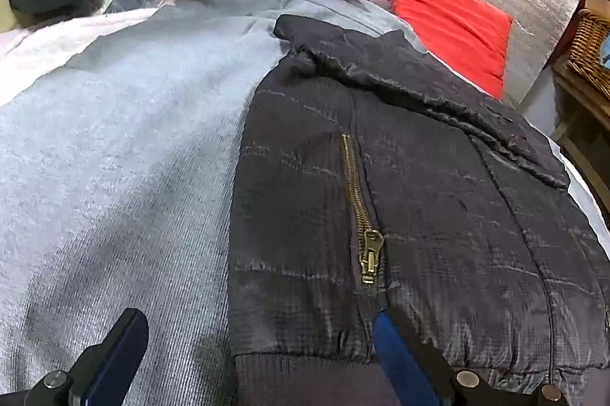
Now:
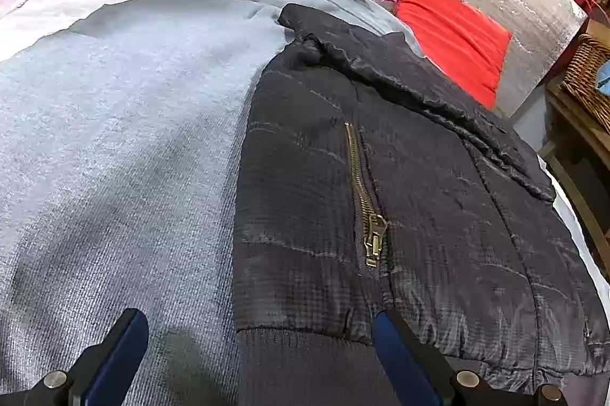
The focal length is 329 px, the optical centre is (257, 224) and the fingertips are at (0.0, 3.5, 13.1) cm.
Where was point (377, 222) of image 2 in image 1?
[373, 237]
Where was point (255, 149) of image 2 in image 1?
[247, 175]
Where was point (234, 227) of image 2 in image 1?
[228, 254]
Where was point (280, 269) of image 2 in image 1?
[271, 295]
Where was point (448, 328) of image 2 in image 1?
[450, 340]
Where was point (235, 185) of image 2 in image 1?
[229, 212]
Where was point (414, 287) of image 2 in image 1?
[412, 301]
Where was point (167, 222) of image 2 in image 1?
[166, 254]
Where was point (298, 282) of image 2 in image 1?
[289, 307]
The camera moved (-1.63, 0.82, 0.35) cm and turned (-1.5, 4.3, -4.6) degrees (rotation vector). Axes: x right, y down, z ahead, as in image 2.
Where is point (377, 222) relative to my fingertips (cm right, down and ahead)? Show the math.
In image 1: (373, 237)
Lens distortion: small
With the camera's turn undone = (373, 237) rotated by (1.5, -4.3, 4.6) degrees = (345, 236)
Parallax in x = 345 - 377 = -32 px
Pixels from centre = 345 - 257 = 88 px
Depth = (focal length * move right - pixels from centre * move ahead) / parallax = (329 * (-1.63) - 88 * 0.35) / (-32) = (-536.27 - 30.8) / (-32) = -567.07 / (-32) = 17.7 cm
Right of the camera ~ 6.8 cm
Down from the camera ~ -0.1 cm
From the fingertips = (right, down, depth) - fingertips = (6.8, -0.1, 17.7) - (0.0, 3.5, 13.1) = (6.8, -3.6, 4.6) cm
If I closed now, would that point be between the fingertips? no
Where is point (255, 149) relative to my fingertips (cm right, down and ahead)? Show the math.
In image 1: (247, 175)
Lens distortion: small
With the camera's turn undone = (247, 175) rotated by (1.5, -4.3, 4.6) degrees = (226, 164)
Parallax in x = 226 - 255 = -29 px
Pixels from centre = 226 - 257 = -31 px
Depth = (focal length * move right - pixels from centre * move ahead) / parallax = (329 * (-1.63) - (-31) * 0.35) / (-29) = (-536.27 - (-10.85)) / (-29) = -525.42 / (-29) = 18.1 cm
Right of the camera = (x - centre x) * depth / focal length = (255 - 257) * 18.1 / 329 = -0.1 cm
Down from the camera = (y - centre y) * depth / focal length = (149 - 224) * 18.1 / 329 = -4.1 cm
From the fingertips = (right, down, depth) - fingertips = (-0.1, -4.1, 18.1) - (0.0, 3.5, 13.1) = (-0.1, -7.6, 5.0) cm
If I closed now, would that point be between the fingertips? no
